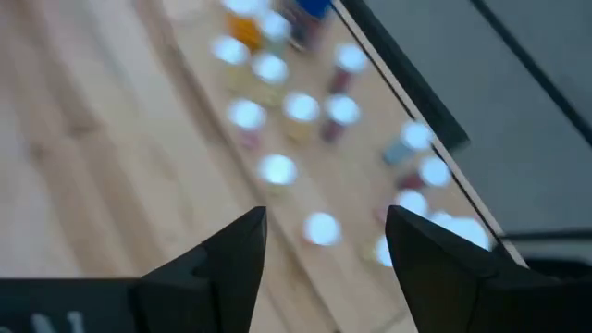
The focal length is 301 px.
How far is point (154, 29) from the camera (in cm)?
37.8
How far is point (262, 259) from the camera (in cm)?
9.7
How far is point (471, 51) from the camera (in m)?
1.451
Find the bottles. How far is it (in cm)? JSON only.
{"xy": [296, 111], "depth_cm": 26.3}
